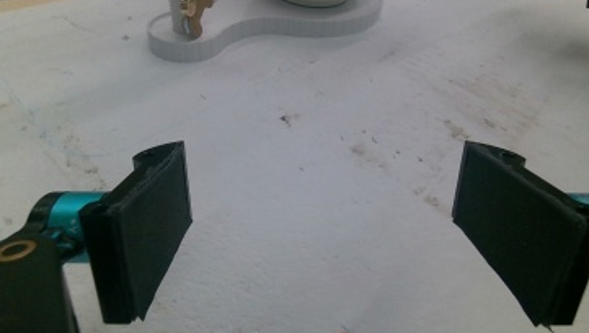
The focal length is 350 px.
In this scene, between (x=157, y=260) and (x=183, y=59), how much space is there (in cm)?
21.1

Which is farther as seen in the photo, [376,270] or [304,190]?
[304,190]

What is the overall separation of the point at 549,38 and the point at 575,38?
3.4 centimetres

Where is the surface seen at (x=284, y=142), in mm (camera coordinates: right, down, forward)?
(-6, -14, 214)

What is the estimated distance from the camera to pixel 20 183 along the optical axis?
0.563 ft

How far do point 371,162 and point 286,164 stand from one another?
51mm

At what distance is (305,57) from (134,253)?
243mm

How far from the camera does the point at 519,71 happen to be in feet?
1.02

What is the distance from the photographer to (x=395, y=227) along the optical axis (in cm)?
18.0

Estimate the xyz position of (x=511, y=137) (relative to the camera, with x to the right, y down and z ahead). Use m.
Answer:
(0.150, -0.020, 0.245)

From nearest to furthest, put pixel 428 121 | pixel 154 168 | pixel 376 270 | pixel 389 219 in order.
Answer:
pixel 154 168, pixel 376 270, pixel 389 219, pixel 428 121

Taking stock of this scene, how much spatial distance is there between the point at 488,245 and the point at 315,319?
79mm

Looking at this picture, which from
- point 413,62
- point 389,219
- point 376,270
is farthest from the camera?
point 413,62

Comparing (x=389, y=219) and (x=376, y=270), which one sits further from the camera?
(x=389, y=219)

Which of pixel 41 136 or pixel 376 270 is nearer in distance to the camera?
pixel 376 270

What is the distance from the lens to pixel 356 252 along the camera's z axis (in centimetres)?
16.8

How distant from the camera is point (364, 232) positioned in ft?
0.58

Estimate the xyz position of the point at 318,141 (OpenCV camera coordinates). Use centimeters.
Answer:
(1.5, -1.6, 21.9)

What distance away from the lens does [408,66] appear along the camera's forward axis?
29.7 centimetres

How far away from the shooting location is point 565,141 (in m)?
0.25

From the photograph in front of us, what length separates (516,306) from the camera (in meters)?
0.16

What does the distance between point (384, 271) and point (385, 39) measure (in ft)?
0.77

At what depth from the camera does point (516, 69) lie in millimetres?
315
